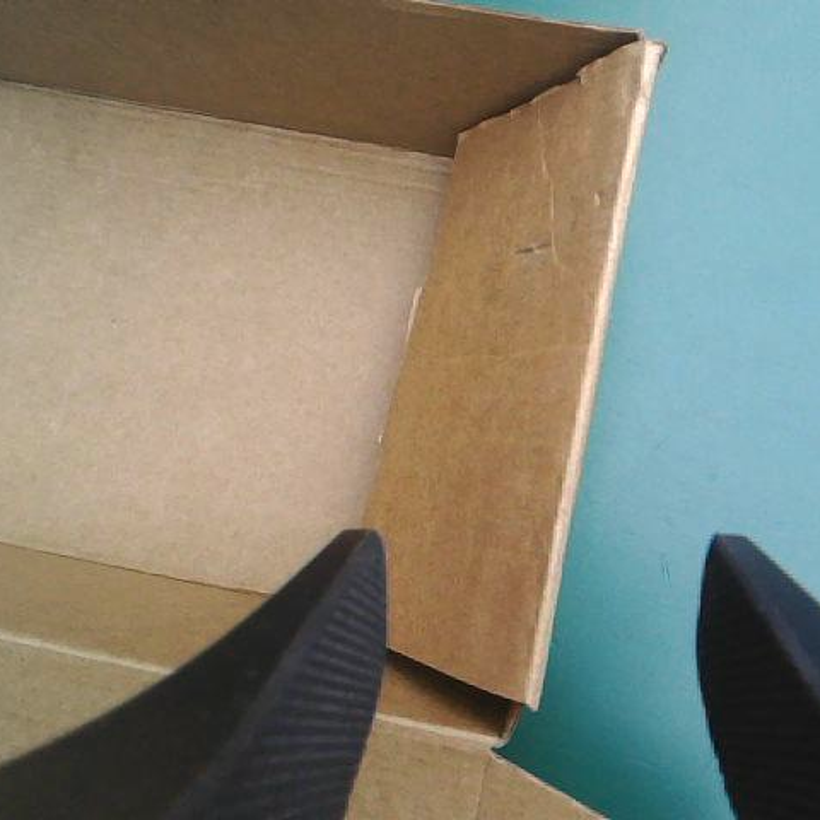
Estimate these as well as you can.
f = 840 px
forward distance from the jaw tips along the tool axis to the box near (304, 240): 9 inches
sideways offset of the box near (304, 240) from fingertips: 4 inches to the left
